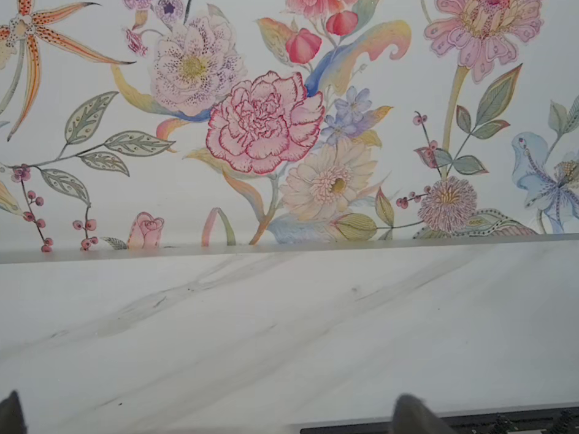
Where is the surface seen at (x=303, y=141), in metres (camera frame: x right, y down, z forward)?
(0.014, -0.098, 0.576)

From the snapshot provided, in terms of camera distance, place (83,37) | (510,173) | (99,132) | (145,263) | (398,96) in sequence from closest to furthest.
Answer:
(83,37) < (99,132) < (145,263) < (398,96) < (510,173)

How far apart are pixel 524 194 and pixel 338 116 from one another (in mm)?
331

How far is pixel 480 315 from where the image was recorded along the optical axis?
53.0cm

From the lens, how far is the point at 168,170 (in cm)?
54.1

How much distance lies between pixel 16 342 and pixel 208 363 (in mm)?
204

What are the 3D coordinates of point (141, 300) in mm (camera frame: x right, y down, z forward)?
(-177, 91, 470)

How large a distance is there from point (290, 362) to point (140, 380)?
148 millimetres

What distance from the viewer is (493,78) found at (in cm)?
60.5

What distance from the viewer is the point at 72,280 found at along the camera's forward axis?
48.1 centimetres

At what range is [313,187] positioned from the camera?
0.611m

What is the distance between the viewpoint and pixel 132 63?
0.465 meters

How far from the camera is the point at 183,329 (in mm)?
445

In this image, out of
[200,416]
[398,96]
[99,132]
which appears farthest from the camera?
[398,96]

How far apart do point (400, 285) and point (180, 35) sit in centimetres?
39.5

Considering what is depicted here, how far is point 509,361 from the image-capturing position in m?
0.477

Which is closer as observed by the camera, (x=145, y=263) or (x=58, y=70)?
(x=58, y=70)

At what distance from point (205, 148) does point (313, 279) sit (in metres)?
0.213

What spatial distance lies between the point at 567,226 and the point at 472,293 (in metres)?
0.302

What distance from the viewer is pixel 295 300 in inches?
19.97

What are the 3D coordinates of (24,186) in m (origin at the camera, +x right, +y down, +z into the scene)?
(-0.356, -0.037, 0.496)

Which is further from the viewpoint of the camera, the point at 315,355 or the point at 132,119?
the point at 132,119

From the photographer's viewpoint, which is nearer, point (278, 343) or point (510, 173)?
point (278, 343)
